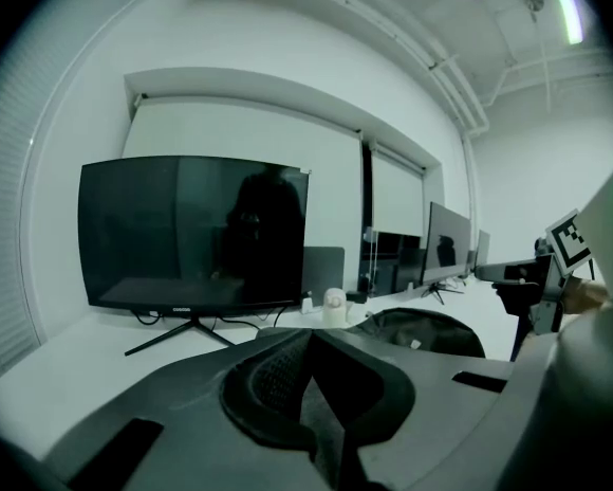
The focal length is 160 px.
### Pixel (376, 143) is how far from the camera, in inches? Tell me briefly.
In this image, the depth of pixel (376, 143) is roughly 37.5 inches.

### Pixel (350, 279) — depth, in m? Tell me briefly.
Along the camera's viewing axis, pixel (350, 279) is 0.876 meters out.

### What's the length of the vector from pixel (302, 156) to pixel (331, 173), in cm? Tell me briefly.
A straight line from pixel (302, 156) to pixel (331, 173) would be 17.4 centimeters long.

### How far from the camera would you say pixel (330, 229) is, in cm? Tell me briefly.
Looking through the camera, pixel (330, 229) is about 81.1 centimeters away.

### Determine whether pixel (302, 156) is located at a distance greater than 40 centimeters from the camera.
yes

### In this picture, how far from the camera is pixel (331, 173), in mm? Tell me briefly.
In camera coordinates, pixel (331, 173) has a depth of 806 millimeters.

